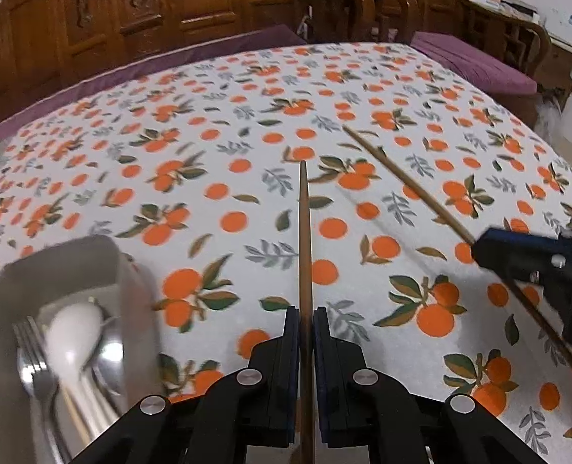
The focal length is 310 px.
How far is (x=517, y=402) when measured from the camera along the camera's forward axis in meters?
0.137

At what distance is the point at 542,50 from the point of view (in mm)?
709

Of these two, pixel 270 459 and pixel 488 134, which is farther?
pixel 488 134

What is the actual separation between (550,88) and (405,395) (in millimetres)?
1712

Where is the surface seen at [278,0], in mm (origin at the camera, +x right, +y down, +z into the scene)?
(-45, -874, 937)

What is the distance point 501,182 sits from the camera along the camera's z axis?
0.883 feet

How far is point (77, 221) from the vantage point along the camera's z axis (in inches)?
9.97

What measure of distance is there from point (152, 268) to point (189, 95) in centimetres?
29.2

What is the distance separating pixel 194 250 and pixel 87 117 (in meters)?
0.366

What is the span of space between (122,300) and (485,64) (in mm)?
1171

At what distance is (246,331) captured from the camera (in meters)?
0.186

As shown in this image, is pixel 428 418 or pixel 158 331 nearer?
pixel 428 418

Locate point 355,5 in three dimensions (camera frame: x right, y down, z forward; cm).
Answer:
(15.3, -53.3, 57.5)

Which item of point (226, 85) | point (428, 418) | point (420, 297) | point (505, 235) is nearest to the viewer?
point (428, 418)

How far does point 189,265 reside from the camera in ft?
0.718

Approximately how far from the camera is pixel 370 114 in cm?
34.9

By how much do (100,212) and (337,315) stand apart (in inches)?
9.12

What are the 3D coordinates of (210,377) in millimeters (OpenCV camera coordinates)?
(-46, 85, 167)

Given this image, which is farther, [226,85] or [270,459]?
[226,85]

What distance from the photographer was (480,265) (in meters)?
0.135

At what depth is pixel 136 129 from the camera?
0.352 metres

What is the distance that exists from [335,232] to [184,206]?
129 mm

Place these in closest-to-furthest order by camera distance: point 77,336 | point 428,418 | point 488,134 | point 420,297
point 428,418, point 77,336, point 420,297, point 488,134
